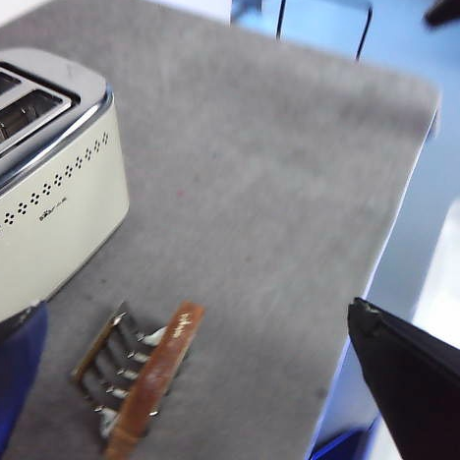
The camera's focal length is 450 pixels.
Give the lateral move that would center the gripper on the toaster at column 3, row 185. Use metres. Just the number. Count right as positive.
-0.148
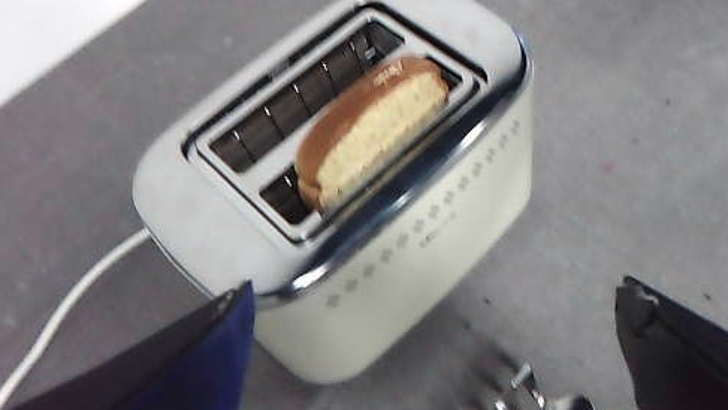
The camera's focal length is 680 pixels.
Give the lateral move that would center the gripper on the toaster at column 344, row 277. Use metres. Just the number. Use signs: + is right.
-0.052
